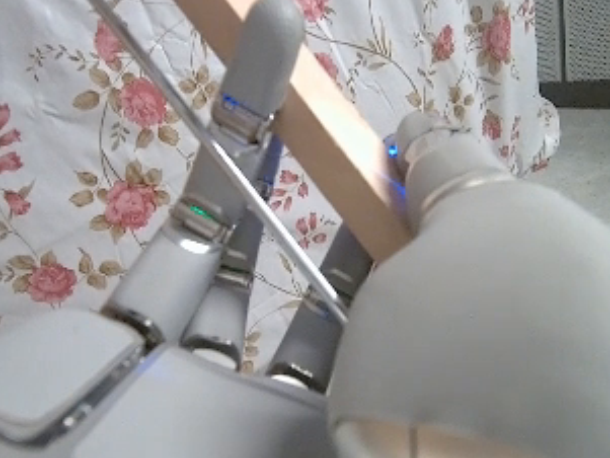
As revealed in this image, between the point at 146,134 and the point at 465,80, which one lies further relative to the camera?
the point at 465,80

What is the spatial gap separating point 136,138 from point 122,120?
22 millimetres

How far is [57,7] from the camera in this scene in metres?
0.463

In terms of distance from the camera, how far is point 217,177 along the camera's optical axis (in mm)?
113

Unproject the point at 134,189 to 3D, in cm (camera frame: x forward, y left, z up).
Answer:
(53.2, 19.8, 4.0)

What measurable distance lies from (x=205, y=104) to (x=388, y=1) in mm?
275

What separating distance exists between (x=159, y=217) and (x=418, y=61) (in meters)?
0.411

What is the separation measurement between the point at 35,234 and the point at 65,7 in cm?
21.7

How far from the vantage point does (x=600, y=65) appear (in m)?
1.365

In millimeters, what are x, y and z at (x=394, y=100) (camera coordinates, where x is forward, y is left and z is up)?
(661, -128, 167)

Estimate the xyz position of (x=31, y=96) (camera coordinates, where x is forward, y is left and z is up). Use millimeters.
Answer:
(469, 275, 121)

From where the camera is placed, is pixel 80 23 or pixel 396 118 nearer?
pixel 80 23

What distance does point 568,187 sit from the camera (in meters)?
1.039

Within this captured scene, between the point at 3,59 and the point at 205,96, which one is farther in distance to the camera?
the point at 205,96

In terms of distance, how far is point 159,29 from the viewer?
19.97 inches

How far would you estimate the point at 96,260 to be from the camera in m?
0.530

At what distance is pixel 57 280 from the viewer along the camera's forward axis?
0.516 metres

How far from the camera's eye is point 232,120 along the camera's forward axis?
4.48 inches

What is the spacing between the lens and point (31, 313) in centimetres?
51.1

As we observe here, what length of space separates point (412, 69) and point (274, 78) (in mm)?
599

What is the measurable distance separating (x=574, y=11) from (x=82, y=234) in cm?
148.8

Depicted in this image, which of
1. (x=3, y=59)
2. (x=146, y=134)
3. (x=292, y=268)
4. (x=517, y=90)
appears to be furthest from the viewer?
(x=517, y=90)

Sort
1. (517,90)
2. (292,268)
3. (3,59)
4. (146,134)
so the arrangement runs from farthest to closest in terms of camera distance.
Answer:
(517,90) → (292,268) → (146,134) → (3,59)
